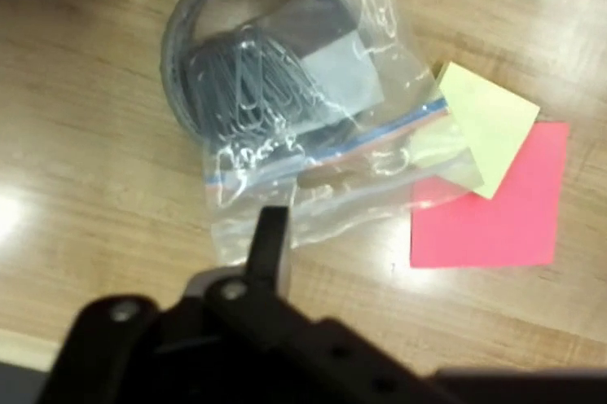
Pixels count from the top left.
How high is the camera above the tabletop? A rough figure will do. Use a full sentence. The lens's height over the tabletop is 286mm.
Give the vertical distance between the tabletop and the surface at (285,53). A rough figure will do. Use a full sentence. Relative to the tabletop, the height of the surface at (285,53) is 38mm.
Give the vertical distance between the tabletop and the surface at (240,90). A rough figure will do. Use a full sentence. The surface at (240,90) is 44mm above the tabletop.
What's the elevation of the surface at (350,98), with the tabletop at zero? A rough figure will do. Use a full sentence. Measured up from the tabletop, the surface at (350,98) is at 52mm.
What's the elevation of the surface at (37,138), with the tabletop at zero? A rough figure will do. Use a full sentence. Measured up from the tabletop, the surface at (37,138) is at 0mm.
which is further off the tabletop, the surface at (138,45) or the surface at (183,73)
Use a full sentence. The one that's higher is the surface at (183,73).
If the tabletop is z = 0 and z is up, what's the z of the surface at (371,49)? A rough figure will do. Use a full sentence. Measured up from the tabletop, the surface at (371,49) is at 51mm.
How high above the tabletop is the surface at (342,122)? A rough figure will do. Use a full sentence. The surface at (342,122) is 51mm above the tabletop.
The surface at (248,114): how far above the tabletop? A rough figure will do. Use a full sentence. Measured up from the tabletop, the surface at (248,114) is at 48mm.
